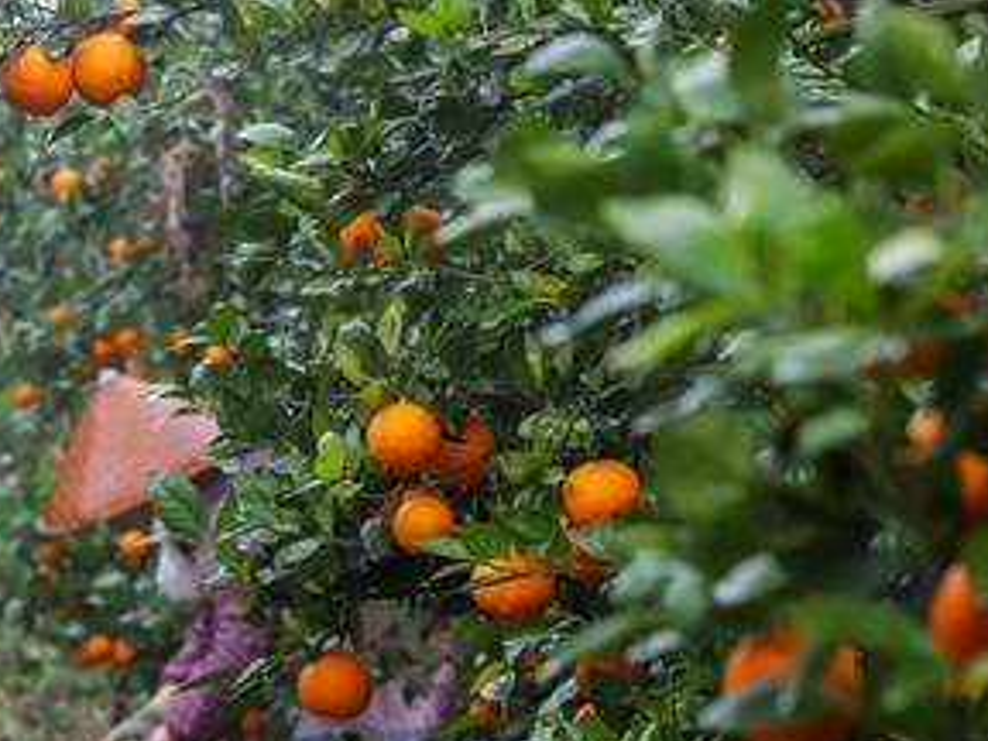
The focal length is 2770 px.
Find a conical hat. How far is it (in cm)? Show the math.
Pixel: (121, 454)
Endpoints: (39, 526), (183, 403)
Span in pixels = √((183 − 39)² + (526 − 403)²) = 189 px
Real span ≈ 33.1 cm
Distance = focal length × real span / span in pixels = 2770 × 33.1 / 189 = 485.1 cm
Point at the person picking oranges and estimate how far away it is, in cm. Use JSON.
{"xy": [183, 574], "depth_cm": 484.0}
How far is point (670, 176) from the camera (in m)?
2.31
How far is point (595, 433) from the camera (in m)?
3.10
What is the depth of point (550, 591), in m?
3.02
